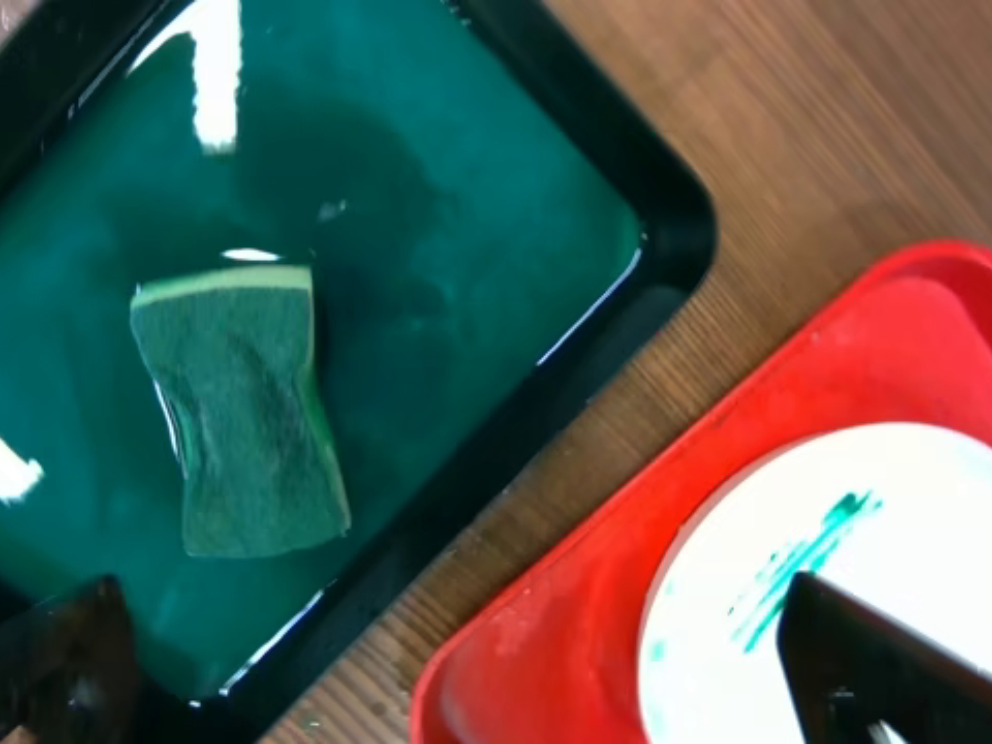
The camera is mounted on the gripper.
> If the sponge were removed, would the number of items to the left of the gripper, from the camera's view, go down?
yes
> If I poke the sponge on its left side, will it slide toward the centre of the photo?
yes
